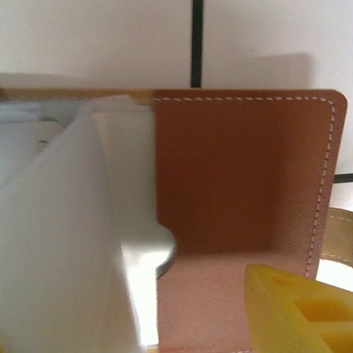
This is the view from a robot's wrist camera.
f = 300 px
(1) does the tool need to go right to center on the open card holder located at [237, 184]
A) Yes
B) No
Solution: A)
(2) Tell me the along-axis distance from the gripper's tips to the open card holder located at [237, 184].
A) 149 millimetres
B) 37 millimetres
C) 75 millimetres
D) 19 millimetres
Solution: D)
